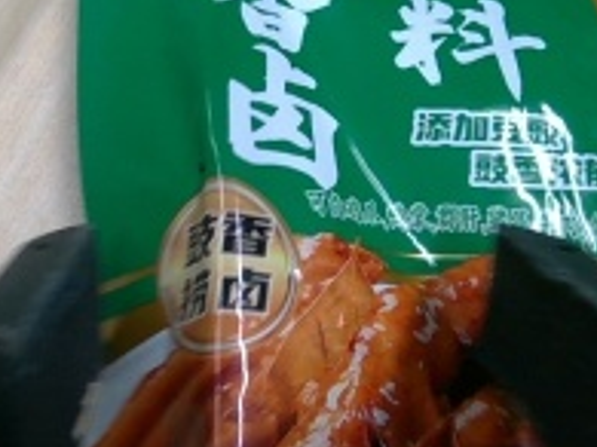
> Taking depth into account, what's the distance between the spot at pixel (203, 81) and the spot at pixel (283, 295) in millimeters?
about 46 mm
> Along the viewing direction, how far away is the spot at pixel (283, 295) in millimeters?
about 89 mm
> At what distance from the camera does the spot at pixel (512, 179) appear in millimeters?
about 112 mm
> how far apart the spot at pixel (102, 240) and the spot at pixel (179, 111)
Use millimeters.
about 30 mm
> Between the spot at pixel (203, 81) and the spot at pixel (102, 240), which is further from where the shot was taken?
the spot at pixel (203, 81)
